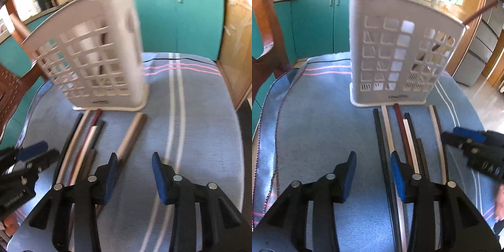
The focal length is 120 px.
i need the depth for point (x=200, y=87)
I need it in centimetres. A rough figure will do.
15 centimeters
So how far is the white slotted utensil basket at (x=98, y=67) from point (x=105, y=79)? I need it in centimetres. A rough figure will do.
2 centimeters
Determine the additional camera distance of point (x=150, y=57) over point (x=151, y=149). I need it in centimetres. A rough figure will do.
8 centimeters
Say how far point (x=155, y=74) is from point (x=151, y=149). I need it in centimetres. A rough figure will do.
13 centimeters
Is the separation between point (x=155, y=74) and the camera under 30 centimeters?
Yes
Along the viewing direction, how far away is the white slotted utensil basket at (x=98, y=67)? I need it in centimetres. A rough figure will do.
12 centimeters
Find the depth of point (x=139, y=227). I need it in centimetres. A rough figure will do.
9 centimeters
